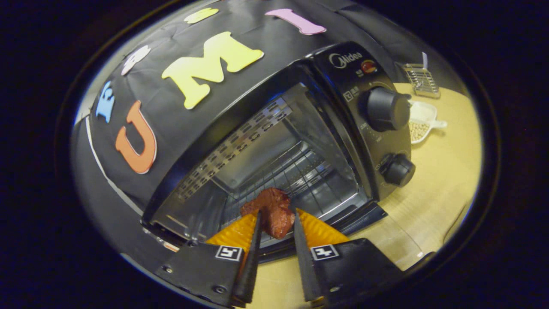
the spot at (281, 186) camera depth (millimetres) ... 249
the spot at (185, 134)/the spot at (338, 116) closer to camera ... spot at (338, 116)
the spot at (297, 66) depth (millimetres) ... 67
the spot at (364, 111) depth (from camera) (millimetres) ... 73
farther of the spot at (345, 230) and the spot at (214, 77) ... spot at (214, 77)
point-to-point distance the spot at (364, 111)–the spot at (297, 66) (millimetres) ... 54
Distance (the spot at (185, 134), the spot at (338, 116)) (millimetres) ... 532
